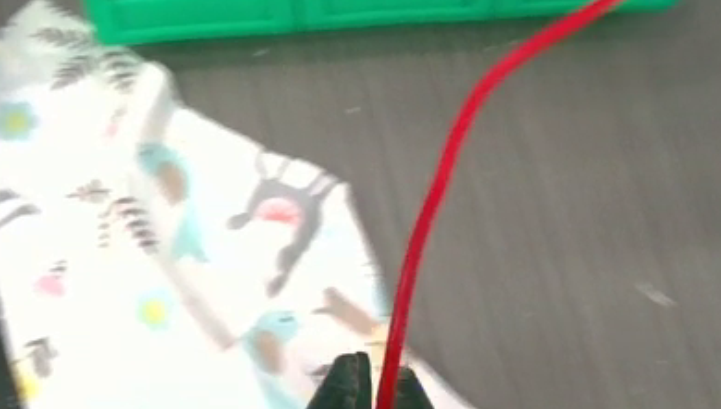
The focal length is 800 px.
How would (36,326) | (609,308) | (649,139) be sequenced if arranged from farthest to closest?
(649,139) → (609,308) → (36,326)

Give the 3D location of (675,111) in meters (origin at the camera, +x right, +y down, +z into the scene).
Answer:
(0.209, -0.061, 0.529)

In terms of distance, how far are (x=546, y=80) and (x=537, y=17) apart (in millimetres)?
46

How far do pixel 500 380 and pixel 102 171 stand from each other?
0.264 m

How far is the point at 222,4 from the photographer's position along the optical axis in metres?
0.484

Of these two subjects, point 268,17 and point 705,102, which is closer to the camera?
point 268,17

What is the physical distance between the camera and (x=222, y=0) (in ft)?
1.584

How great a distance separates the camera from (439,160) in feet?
1.667

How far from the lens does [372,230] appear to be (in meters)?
0.491

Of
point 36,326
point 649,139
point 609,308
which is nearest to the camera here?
point 36,326

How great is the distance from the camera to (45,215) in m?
0.469

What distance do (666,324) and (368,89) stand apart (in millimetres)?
238

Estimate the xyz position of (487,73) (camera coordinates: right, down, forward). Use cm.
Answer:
(8.3, -8.4, 52.9)

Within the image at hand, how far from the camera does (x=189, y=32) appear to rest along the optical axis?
49.0 centimetres

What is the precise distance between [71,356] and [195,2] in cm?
21.5

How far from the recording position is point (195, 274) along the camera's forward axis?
46.3cm

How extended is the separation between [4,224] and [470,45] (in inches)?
12.09

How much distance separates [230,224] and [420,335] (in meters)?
0.131

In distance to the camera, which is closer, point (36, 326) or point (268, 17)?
point (36, 326)

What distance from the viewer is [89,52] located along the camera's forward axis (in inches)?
19.95

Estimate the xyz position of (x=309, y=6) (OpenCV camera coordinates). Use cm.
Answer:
(-2.9, -11.6, 48.9)

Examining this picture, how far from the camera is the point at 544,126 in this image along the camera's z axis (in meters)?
0.520

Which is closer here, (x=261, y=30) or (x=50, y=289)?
(x=50, y=289)
